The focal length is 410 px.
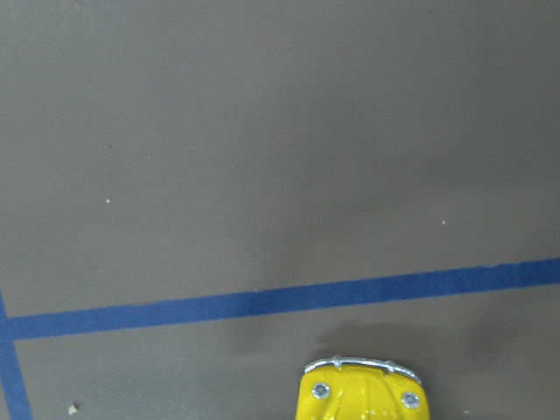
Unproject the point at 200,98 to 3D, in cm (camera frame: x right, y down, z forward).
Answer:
(-2.9, -4.2, 14.9)

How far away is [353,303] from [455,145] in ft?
0.23

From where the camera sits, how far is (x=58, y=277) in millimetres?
164

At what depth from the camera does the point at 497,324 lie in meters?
0.16

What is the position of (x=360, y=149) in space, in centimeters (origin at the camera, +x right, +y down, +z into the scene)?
(2.9, -2.3, 14.9)

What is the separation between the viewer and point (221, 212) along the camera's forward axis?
0.16m

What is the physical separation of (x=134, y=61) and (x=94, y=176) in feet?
0.15

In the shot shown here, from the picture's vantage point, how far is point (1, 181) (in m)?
0.16

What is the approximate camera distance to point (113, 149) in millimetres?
154

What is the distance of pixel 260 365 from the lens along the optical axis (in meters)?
0.17

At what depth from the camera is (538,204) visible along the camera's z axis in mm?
149

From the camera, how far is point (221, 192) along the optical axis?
0.15 meters

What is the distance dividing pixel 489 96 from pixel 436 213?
0.148 ft

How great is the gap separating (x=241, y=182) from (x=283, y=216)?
0.02 m

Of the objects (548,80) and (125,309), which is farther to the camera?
(125,309)

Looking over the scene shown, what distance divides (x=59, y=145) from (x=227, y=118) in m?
0.07

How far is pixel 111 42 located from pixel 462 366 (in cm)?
18.2

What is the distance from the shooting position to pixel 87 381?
170 millimetres

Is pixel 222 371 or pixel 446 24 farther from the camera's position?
pixel 222 371

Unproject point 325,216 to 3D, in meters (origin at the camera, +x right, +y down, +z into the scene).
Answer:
(0.017, 0.002, 0.154)

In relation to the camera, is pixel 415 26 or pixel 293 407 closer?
pixel 415 26
